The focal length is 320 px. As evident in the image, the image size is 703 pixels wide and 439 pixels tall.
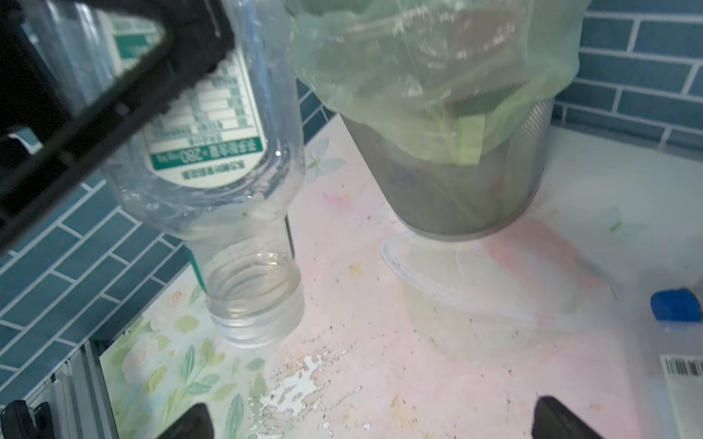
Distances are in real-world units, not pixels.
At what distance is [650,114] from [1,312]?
36.98 inches

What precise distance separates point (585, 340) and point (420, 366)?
0.166 meters

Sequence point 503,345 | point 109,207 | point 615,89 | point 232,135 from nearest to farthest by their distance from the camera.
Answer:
point 232,135, point 503,345, point 615,89, point 109,207

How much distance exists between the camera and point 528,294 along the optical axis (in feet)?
1.150

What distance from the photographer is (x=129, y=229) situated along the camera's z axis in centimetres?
58.0

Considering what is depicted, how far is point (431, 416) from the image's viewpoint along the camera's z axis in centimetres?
32.3

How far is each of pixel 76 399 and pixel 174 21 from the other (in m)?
0.678

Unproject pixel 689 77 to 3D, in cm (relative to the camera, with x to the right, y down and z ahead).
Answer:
(37.2, -14.7, 34.1)

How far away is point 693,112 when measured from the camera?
359mm

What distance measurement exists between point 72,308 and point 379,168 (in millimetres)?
572

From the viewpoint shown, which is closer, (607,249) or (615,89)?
(607,249)

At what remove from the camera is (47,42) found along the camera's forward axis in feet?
0.260

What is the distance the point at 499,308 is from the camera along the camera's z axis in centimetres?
35.4

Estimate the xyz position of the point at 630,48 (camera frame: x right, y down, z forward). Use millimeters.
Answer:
(323, -185, 365)

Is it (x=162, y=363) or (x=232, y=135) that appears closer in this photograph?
(x=232, y=135)

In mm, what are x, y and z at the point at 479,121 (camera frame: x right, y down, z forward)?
(101, -71, 251)

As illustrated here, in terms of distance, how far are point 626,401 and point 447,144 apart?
10.34 inches

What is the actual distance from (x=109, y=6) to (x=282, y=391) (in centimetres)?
40.9

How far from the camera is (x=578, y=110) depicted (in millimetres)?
461

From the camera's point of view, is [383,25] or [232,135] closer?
[232,135]

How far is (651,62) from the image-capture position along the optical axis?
358 mm

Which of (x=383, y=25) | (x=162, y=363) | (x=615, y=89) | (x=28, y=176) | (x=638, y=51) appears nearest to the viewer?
(x=28, y=176)

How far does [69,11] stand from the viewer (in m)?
0.076
